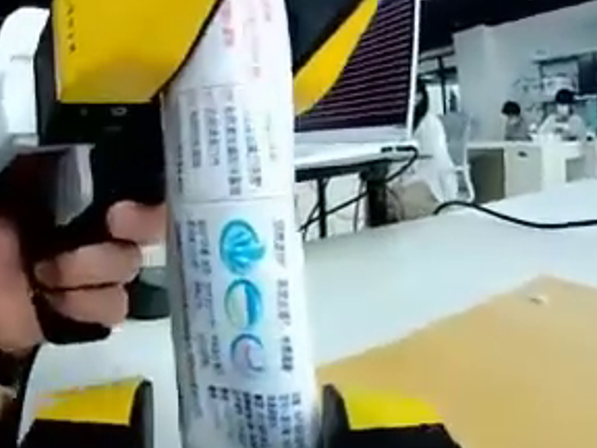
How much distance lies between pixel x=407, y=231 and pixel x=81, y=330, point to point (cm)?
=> 51.0
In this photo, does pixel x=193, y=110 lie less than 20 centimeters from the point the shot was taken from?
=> yes
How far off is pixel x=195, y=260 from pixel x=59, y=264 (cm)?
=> 9.9
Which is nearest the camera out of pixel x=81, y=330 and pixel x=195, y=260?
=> pixel x=195, y=260
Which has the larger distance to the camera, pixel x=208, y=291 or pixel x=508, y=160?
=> pixel x=508, y=160
